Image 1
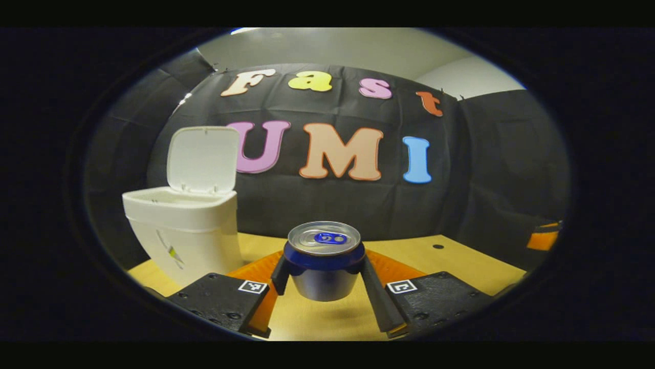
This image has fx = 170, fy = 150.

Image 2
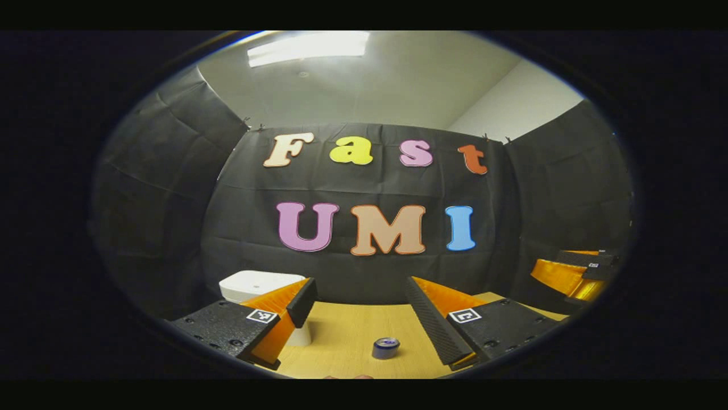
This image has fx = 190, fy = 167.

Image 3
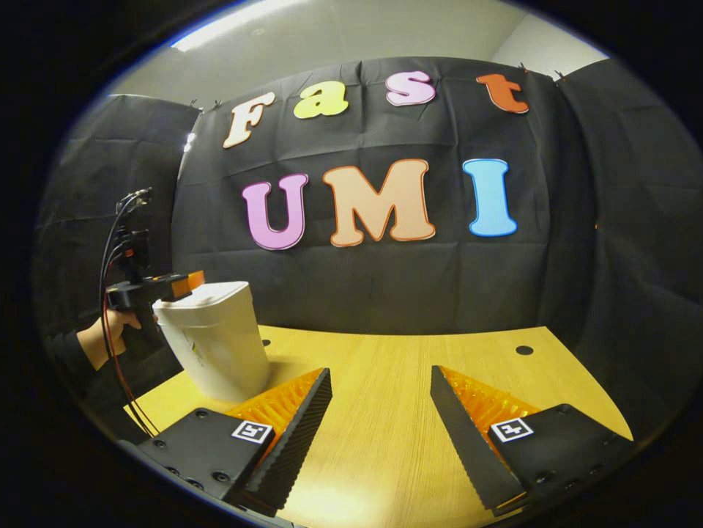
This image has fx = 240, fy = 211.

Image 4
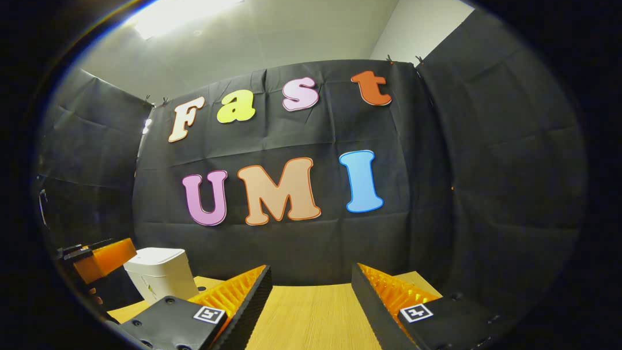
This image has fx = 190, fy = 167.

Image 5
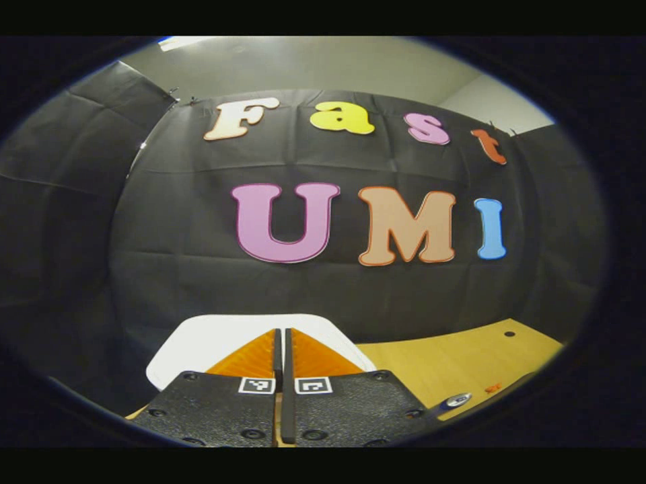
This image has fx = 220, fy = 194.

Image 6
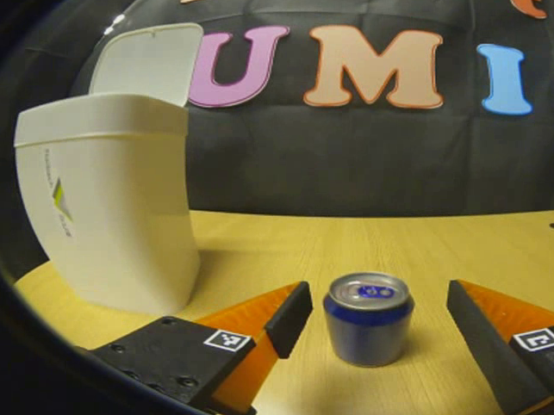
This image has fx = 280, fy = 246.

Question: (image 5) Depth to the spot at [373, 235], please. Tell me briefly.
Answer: It's 617 mm away.

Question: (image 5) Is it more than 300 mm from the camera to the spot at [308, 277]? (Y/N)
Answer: Y

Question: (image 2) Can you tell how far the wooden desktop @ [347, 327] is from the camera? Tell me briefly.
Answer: Somewhere near 533 mm.

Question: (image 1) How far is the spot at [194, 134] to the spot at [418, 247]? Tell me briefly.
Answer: Somewhere around 927 mm.

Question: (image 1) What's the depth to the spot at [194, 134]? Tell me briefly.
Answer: I'd estimate 266 mm.

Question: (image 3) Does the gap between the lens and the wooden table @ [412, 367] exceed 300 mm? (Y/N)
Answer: Y

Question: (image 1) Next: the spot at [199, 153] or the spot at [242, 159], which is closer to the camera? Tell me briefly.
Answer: Looks like the spot at [199, 153].

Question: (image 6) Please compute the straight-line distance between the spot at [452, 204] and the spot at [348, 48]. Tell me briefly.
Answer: It comes to 556 mm.

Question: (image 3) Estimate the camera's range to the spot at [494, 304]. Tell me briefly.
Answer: Maybe 707 mm.

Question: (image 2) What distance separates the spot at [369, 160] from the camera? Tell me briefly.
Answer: Maybe 900 mm.

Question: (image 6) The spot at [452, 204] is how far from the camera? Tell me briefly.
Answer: Maybe 627 mm.

